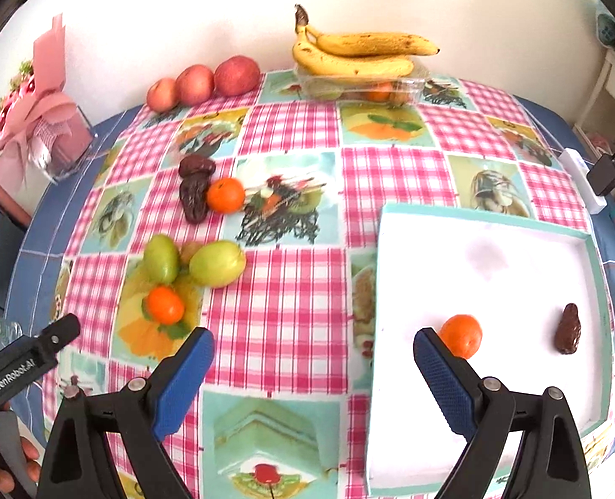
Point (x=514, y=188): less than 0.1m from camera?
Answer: no
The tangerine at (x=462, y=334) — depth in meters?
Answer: approximately 0.154m
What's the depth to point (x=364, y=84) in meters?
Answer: approximately 0.275m
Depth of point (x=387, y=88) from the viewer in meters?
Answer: approximately 0.277m
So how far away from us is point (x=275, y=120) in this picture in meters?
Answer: approximately 0.318m
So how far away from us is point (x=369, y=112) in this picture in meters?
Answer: approximately 0.312m
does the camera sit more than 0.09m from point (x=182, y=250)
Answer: yes
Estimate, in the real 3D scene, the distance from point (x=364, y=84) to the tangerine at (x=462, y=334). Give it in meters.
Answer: approximately 0.300m
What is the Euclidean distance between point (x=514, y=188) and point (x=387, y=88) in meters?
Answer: approximately 0.205m
